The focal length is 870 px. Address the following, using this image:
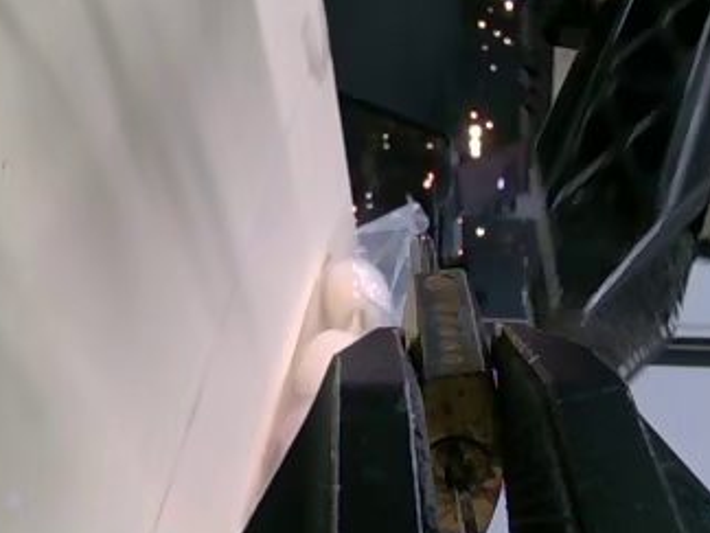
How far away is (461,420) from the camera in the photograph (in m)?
0.092

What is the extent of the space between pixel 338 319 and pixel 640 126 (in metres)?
0.448

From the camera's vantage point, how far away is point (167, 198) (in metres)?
0.326

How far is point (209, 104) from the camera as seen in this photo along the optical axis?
1.226 feet

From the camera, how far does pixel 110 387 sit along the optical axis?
27.7 centimetres

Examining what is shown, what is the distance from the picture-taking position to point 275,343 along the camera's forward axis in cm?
47.7

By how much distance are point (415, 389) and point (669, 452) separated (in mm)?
23

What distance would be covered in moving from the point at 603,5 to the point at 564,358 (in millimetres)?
89

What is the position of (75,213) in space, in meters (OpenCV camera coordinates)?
(-0.083, -0.016, 0.254)

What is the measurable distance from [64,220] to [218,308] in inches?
5.57

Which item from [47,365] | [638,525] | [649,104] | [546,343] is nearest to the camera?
[638,525]

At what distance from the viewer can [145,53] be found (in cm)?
30.8

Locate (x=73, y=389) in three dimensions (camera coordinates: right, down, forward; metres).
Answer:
(-0.084, 0.037, 0.252)

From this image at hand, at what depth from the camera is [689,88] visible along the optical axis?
0.138 m

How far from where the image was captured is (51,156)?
24.0 cm

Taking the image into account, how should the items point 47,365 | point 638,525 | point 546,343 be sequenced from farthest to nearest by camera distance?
point 47,365 → point 546,343 → point 638,525

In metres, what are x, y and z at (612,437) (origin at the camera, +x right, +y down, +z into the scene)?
(0.021, 0.014, 0.072)

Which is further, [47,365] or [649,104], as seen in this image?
[47,365]

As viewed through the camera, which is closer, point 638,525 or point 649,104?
point 638,525

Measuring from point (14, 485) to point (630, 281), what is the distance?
0.171m

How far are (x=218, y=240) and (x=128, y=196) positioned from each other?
0.311 ft

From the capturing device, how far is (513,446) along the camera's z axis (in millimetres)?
80
